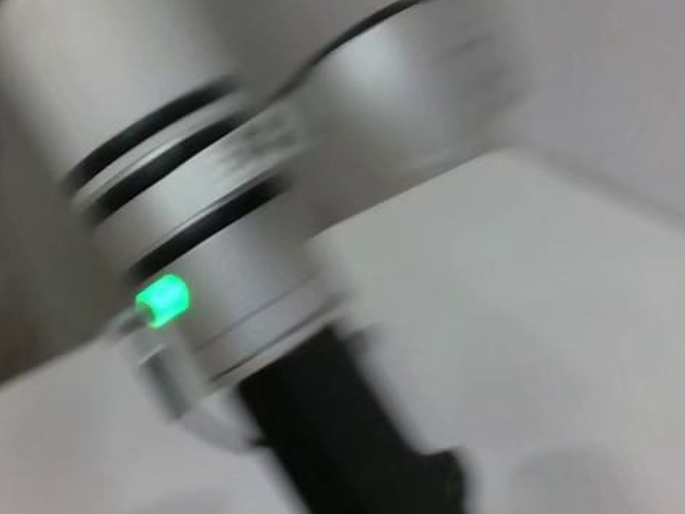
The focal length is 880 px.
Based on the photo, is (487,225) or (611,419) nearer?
(611,419)

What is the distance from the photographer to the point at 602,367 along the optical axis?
537mm

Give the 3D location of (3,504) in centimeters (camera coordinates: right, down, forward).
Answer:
(-22.8, 16.6, 60.2)

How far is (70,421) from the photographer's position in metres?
0.660

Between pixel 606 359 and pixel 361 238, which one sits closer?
pixel 606 359

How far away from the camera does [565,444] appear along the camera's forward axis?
494 millimetres

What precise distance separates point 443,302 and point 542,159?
0.189 meters

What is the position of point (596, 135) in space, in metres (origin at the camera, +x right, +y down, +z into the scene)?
(0.190, -0.092, 0.665)

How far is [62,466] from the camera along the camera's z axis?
2.025ft

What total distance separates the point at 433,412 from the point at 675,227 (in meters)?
0.234

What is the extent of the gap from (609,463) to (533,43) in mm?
343

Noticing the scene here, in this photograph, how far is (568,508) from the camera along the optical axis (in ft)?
1.497

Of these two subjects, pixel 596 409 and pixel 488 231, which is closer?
pixel 596 409

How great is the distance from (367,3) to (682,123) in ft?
1.320

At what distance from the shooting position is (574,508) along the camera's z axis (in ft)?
1.493

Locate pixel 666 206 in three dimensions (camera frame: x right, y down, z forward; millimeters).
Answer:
(230, -36, 632)

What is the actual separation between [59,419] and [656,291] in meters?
0.437

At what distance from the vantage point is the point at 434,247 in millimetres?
716

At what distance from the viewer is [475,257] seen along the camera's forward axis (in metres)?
0.685

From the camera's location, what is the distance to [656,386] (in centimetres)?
51.1

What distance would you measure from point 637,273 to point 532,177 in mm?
182
